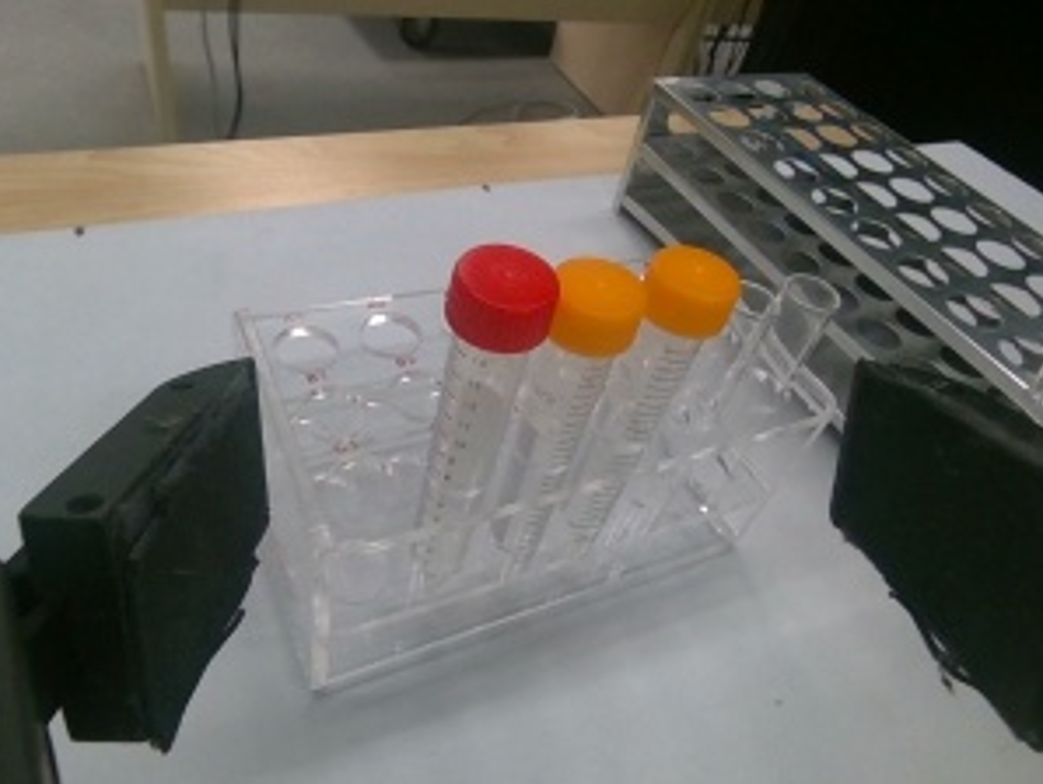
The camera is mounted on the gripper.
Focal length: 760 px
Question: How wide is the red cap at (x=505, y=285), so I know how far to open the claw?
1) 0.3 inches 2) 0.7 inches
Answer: 2) 0.7 inches

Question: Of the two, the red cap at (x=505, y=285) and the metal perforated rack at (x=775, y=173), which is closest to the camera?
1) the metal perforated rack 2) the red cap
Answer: 2) the red cap

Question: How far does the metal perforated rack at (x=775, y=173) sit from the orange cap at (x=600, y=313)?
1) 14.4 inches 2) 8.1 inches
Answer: 2) 8.1 inches

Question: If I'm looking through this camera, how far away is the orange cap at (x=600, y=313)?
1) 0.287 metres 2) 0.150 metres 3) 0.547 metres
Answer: 2) 0.150 metres

